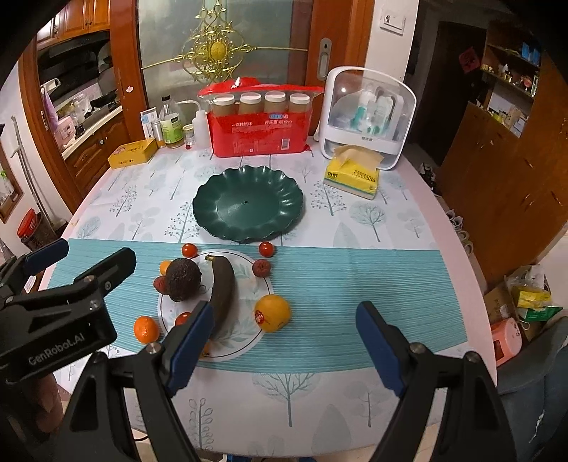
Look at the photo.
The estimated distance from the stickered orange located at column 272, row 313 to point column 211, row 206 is 11.3 inches.
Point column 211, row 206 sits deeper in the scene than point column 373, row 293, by 3.8 inches.
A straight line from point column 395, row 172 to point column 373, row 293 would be 17.8 inches long.
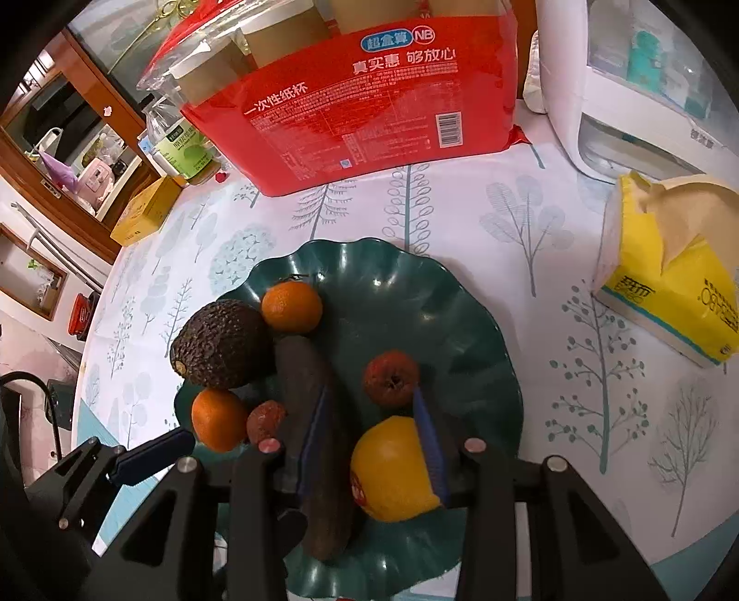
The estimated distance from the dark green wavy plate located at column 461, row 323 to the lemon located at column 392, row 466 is 3.3 inches.
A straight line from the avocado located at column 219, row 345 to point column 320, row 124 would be 7.2 inches long.
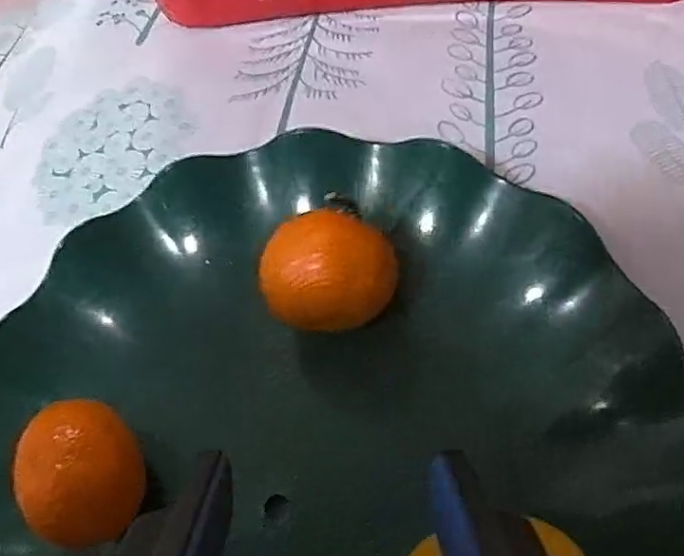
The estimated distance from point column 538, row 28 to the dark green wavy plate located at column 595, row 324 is 6.0 inches.
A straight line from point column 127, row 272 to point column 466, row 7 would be 7.6 inches long.
